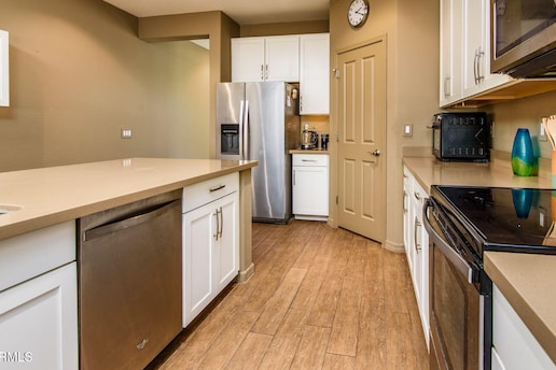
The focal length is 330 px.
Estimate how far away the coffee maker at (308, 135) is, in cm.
460.5
